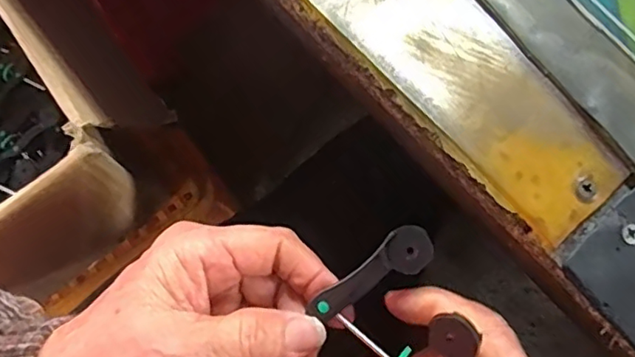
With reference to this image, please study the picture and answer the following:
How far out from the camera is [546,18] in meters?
0.230

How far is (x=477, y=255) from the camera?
2.942 feet

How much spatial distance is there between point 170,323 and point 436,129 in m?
0.127

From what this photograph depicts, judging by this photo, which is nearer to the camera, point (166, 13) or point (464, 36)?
point (464, 36)

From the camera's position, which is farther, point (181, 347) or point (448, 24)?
point (448, 24)

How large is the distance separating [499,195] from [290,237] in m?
0.086

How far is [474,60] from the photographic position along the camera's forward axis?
229 mm

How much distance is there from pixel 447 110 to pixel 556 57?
0.048 m

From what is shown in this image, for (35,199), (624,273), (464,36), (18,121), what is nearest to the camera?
(624,273)

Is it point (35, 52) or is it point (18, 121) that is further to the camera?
point (18, 121)

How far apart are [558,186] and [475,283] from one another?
27.64 inches

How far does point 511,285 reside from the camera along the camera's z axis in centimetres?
87.0

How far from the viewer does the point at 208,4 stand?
0.843 metres

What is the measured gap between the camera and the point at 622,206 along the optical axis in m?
0.211

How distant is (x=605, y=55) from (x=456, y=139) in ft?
0.223

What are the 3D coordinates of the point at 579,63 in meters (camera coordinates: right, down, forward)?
(0.103, -0.045, 0.225)

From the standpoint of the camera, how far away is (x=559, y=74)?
0.225 metres

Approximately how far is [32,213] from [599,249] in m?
0.338

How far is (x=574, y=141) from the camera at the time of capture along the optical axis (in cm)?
22.4

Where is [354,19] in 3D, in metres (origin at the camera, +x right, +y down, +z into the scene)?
(0.015, -0.064, 0.232)

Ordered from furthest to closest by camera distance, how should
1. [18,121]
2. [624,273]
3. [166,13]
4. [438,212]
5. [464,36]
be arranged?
[438,212] → [166,13] → [18,121] → [464,36] → [624,273]

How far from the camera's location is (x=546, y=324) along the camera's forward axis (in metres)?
0.849

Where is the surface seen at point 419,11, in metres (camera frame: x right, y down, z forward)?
(0.041, -0.068, 0.234)
